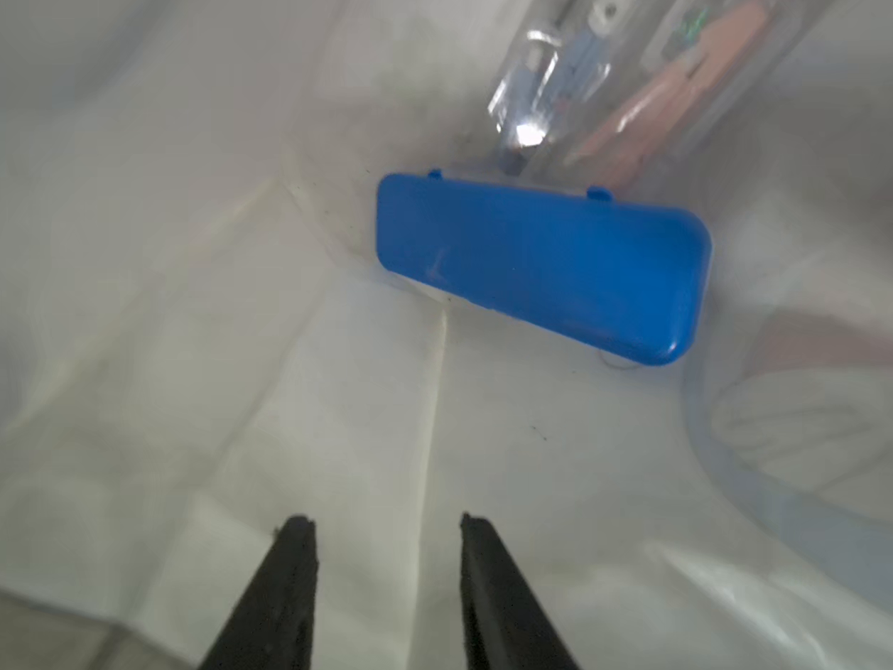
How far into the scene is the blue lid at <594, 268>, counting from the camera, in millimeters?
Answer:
The blue lid at <594, 268> sits about 164 mm away.
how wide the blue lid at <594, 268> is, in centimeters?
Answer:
Maybe 4.7 cm.
